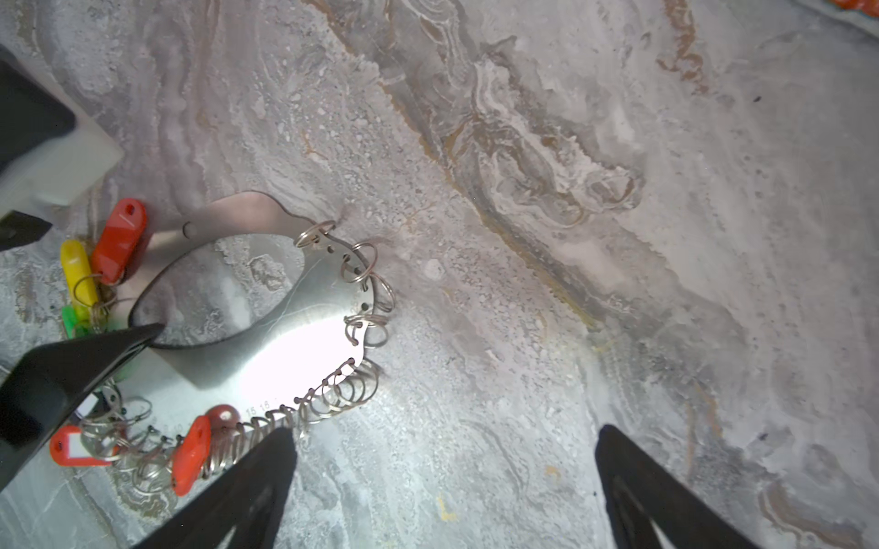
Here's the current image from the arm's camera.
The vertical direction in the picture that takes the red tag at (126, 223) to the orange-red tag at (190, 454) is down.
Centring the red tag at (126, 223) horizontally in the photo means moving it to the right.
